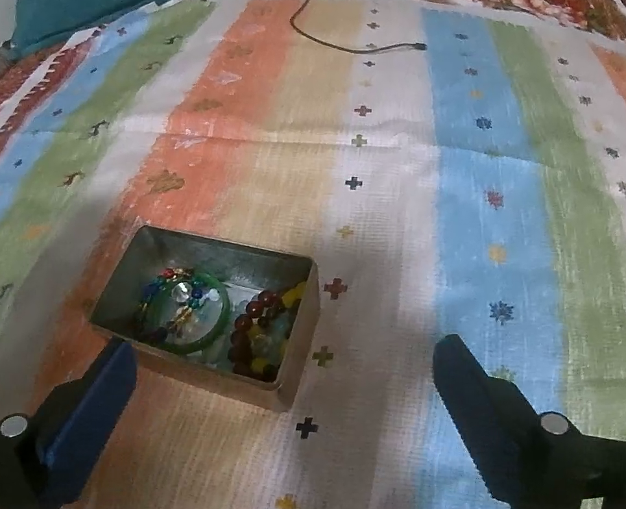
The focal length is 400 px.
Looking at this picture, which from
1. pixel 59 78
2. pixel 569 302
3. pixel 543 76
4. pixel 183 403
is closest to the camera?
pixel 183 403

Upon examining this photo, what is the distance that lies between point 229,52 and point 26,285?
0.43 meters

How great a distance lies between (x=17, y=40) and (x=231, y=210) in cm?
77.2

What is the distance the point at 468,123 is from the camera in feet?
1.38

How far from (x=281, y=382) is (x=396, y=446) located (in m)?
0.10

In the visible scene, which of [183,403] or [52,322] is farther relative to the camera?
[52,322]

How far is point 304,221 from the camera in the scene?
0.36m

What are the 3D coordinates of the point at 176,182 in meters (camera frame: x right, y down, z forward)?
(-0.142, -0.074, 0.393)

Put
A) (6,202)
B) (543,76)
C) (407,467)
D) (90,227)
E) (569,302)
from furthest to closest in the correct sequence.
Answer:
(543,76) > (6,202) > (90,227) > (569,302) > (407,467)

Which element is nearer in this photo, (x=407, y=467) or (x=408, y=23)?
(x=407, y=467)

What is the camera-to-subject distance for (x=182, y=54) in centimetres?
54.5

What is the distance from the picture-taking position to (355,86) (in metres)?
0.47

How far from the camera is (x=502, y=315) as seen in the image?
0.980 feet

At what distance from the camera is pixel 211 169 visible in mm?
403

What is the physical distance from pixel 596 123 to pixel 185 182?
536 mm

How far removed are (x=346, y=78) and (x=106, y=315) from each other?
1.319 ft

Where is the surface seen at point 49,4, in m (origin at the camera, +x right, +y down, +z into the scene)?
(-0.603, -0.575, 0.634)

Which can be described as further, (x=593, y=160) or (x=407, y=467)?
(x=593, y=160)

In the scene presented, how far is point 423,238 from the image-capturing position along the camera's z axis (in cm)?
34.2

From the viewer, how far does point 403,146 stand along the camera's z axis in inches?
15.82

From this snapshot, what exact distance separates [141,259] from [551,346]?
0.34 metres

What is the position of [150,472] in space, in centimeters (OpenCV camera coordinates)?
(-11.2, 15.7, 23.6)

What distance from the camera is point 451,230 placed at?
34.5 cm
